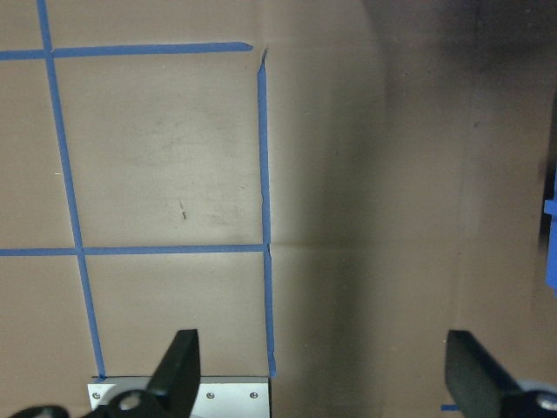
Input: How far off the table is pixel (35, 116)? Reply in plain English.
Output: Its height is 0.0cm.
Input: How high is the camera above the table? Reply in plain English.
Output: It's 47.4cm up.
